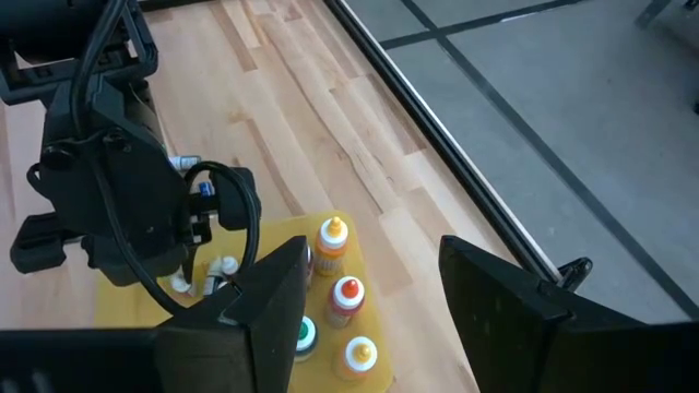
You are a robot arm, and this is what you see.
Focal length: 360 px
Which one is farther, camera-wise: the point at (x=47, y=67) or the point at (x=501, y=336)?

point at (x=47, y=67)

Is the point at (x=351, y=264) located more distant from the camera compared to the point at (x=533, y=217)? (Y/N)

N

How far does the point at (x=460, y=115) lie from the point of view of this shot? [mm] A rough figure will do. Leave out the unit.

1781

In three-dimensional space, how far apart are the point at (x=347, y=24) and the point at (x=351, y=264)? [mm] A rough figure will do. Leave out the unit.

456

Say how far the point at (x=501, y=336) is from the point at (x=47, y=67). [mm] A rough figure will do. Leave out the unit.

258

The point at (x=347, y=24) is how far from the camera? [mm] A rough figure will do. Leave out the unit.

655

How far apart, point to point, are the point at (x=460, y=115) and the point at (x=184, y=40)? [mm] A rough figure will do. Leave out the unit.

1460

